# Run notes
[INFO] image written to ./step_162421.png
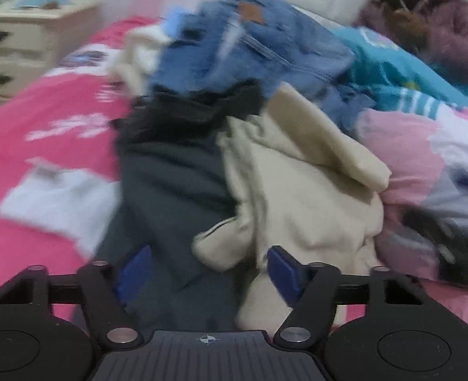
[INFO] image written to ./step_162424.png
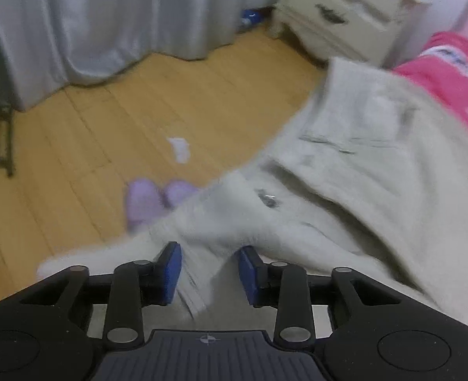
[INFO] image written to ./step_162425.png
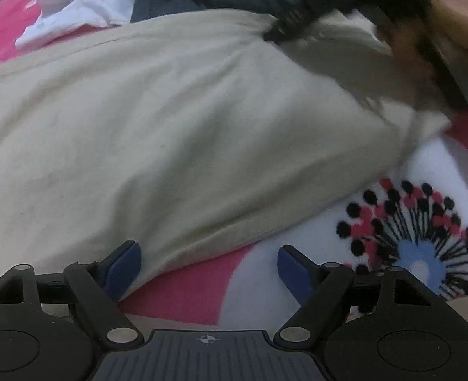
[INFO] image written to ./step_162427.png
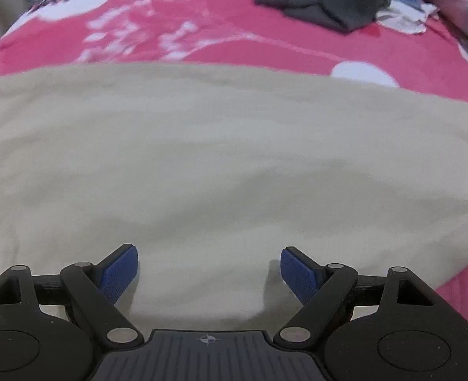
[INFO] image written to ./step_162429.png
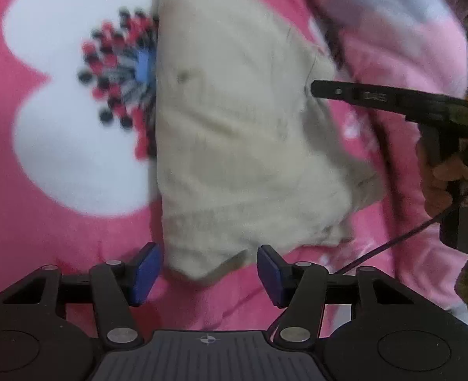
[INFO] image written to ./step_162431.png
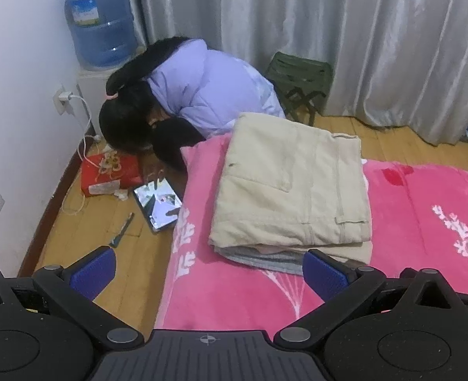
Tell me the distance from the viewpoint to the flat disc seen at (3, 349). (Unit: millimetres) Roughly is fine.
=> 43
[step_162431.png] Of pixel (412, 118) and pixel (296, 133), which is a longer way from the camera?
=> pixel (412, 118)
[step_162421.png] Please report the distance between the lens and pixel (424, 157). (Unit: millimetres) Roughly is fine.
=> 352
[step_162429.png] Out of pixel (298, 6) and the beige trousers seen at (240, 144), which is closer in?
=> beige trousers seen at (240, 144)
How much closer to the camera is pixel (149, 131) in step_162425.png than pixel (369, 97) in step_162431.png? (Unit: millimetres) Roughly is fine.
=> 1144
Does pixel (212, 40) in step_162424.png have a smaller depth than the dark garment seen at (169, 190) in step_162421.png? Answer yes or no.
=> no
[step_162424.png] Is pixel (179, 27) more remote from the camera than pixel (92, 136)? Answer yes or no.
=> yes
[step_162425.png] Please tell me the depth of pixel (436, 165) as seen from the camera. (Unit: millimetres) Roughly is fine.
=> 178
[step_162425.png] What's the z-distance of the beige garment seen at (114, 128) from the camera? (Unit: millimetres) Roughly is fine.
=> 167
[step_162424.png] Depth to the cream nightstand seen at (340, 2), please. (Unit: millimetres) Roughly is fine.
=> 891
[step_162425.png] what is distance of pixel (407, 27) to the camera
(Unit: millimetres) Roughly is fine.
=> 169
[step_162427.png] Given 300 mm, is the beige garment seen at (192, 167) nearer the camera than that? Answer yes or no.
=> yes
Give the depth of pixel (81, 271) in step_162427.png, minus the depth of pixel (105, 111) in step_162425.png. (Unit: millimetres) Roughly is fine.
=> -82
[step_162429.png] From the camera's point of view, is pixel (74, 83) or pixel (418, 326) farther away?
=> pixel (74, 83)
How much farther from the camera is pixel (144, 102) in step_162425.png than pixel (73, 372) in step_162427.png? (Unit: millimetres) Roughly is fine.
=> 130
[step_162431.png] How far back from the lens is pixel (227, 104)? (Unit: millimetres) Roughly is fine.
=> 743
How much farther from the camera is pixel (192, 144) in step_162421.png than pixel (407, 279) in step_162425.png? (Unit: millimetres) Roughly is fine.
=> 248
